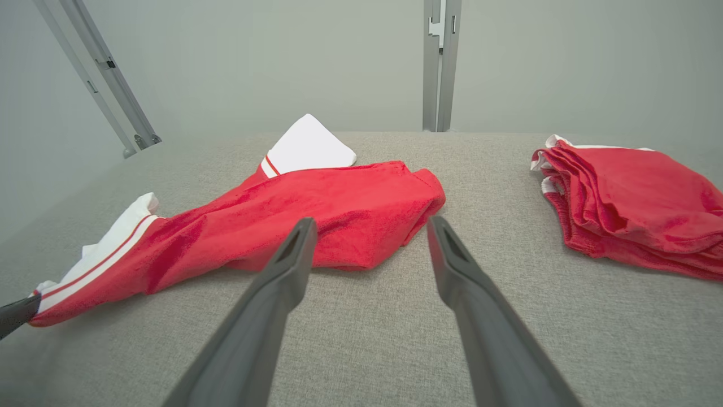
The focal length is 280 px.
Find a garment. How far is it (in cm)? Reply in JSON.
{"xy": [373, 202], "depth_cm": 25.3}
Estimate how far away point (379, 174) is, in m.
0.309
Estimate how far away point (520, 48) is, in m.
0.608
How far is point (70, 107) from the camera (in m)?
0.725
